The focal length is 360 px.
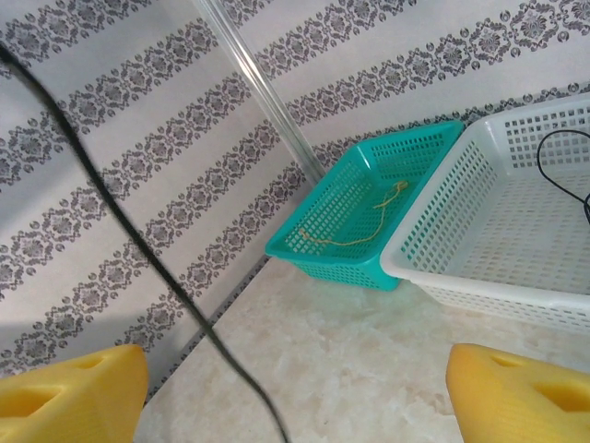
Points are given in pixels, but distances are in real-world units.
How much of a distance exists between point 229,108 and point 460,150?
540 millimetres

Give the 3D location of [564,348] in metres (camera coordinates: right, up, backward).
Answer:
(0.274, -0.125, -0.365)

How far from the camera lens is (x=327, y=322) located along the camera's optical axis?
584mm

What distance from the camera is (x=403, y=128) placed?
763mm

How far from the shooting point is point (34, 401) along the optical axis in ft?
0.232

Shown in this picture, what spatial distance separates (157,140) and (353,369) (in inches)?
23.38

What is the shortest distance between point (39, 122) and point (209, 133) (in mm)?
328

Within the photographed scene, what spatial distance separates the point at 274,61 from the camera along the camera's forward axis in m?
0.842

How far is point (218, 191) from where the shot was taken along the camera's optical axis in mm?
856

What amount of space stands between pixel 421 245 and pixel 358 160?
1.163 ft

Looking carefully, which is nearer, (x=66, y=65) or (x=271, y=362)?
(x=271, y=362)

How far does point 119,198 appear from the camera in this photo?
0.720 meters

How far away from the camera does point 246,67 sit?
2.858 feet

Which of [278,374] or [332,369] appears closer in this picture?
[332,369]

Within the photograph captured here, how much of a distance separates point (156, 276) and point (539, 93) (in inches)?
30.53

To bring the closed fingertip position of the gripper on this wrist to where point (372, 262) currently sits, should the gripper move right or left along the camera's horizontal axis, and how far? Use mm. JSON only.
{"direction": "right", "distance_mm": 101}

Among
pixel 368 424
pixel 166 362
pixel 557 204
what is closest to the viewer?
pixel 368 424

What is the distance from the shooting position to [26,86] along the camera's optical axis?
0.622 meters

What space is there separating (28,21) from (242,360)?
0.695 metres

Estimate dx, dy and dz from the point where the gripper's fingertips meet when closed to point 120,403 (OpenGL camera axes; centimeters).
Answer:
(-4.0, -0.4, 1.3)

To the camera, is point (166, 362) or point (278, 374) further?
point (166, 362)

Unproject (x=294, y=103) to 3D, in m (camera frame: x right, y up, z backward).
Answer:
(-0.002, 0.302, -0.900)

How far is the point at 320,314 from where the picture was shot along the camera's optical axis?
609mm

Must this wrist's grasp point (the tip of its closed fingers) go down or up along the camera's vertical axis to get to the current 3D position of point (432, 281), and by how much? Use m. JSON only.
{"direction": "down", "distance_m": 0.025}

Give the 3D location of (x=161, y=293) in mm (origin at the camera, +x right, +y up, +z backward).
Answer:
(-287, -147, -777)

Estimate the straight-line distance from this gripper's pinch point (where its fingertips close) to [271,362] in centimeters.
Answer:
52.8

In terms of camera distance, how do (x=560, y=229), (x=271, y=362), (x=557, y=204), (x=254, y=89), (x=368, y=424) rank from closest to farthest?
(x=368, y=424)
(x=560, y=229)
(x=557, y=204)
(x=271, y=362)
(x=254, y=89)
